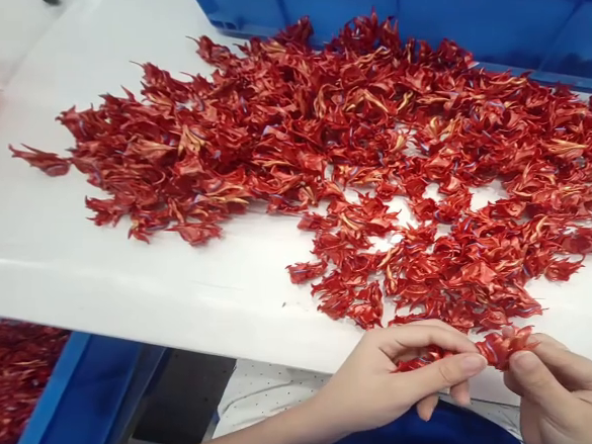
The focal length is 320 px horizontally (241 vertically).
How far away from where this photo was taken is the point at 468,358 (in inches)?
5.67

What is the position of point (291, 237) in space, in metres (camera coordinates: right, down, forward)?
(-0.003, 0.021, 0.322)

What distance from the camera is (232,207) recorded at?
341 mm

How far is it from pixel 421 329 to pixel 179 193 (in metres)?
0.278

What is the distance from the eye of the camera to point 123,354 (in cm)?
49.9

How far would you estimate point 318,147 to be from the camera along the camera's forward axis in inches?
13.58

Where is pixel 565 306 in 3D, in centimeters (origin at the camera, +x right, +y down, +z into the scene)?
(23.6, 9.4, 21.7)

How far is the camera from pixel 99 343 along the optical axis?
46.4cm

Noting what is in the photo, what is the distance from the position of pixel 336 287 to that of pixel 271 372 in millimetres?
167

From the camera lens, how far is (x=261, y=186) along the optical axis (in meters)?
0.324

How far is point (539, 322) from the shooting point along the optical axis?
215 millimetres

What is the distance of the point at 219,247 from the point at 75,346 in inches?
10.43

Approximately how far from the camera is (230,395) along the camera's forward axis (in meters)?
0.357

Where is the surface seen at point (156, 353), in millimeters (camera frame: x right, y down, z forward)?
(-206, 266, 520)

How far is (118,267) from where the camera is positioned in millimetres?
348

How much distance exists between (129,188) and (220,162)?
8.3cm
